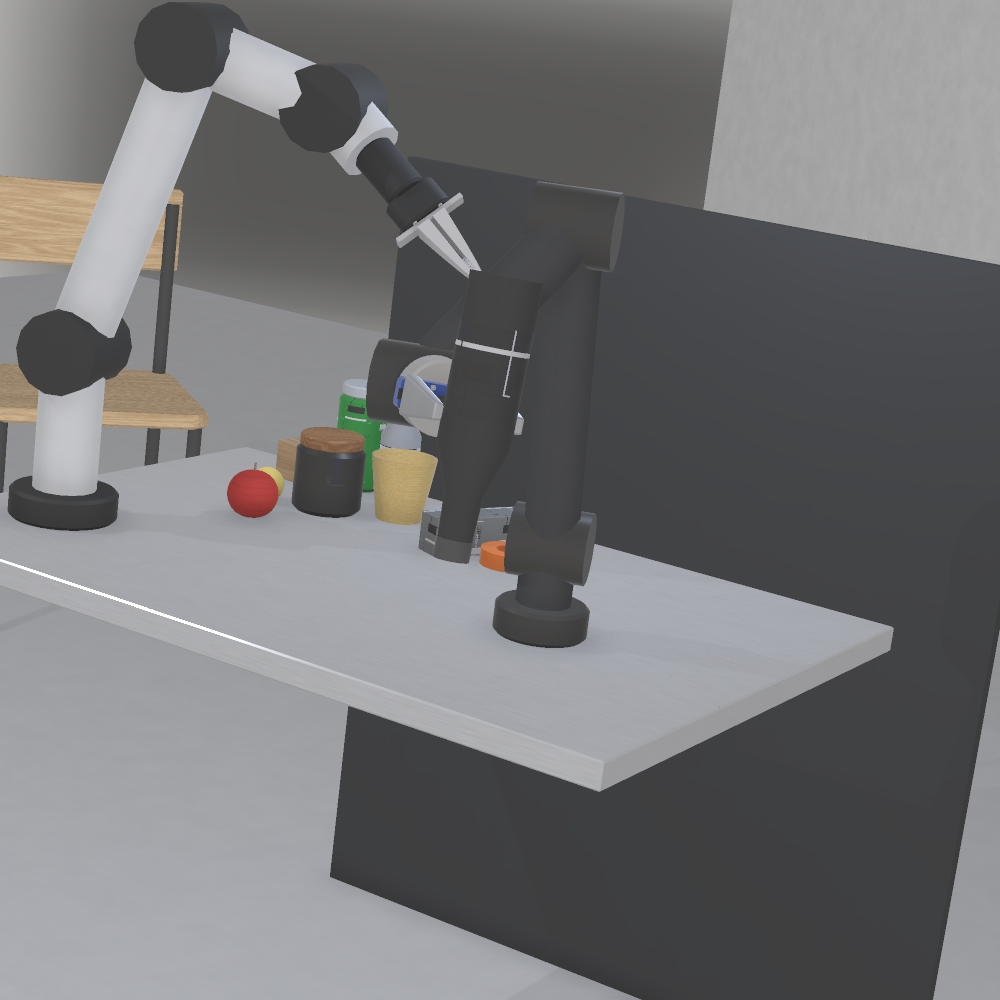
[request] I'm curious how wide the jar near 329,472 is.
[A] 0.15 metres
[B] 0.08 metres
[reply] [B] 0.08 metres
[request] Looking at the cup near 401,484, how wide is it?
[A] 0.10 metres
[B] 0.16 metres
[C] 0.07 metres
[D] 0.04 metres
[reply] [C] 0.07 metres
